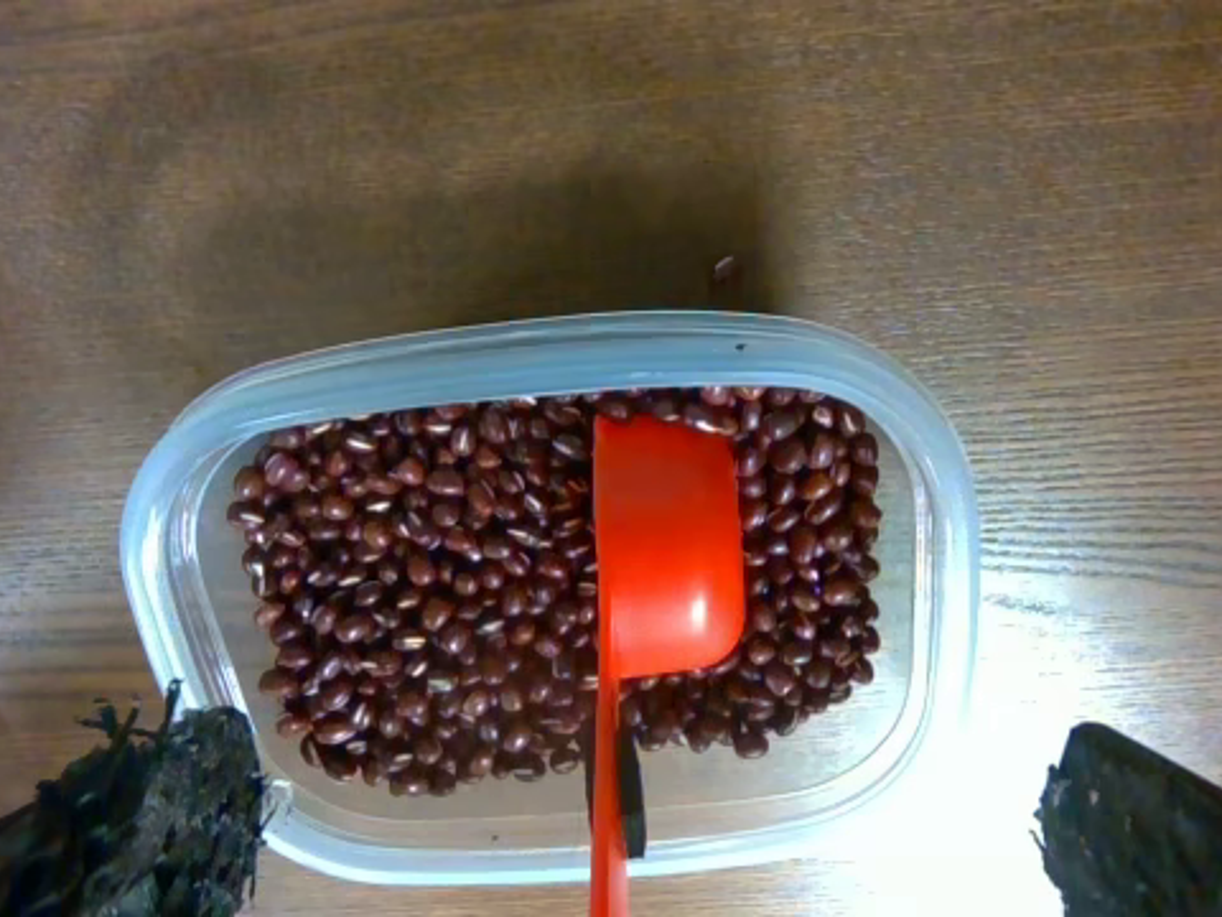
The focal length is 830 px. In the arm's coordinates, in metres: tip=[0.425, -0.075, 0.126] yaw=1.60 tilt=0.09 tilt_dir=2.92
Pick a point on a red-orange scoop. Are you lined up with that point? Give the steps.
Red-orange scoop: at (663, 467)
Where the gripper would land: (658, 519)
Offset right in the image: about 0.001 m
Offset up in the image: about 0.008 m
Image right, in the arm's axes = (cos(yaw), sin(yaw)) = (cos(1.60), sin(1.60)) = (-0.029, 1.000)
Image up, in the arm's axes = (-sin(yaw), cos(yaw)) = (-1.000, -0.029)
Move = offset right * image right + offset up * image up = 0.001 * (-0.029, 1.000) + 0.008 * (-1.000, -0.029) = (-0.008, 0.001) m
Target = tip + move = (0.425, -0.075) + (-0.008, 0.001) = (0.417, -0.074) m
Length of the move = sqrt((-0.008)^2 + 0.001^2) = 0.008 m
Lined up (within 0.02 m)? 0.008 < 0.02, so yes
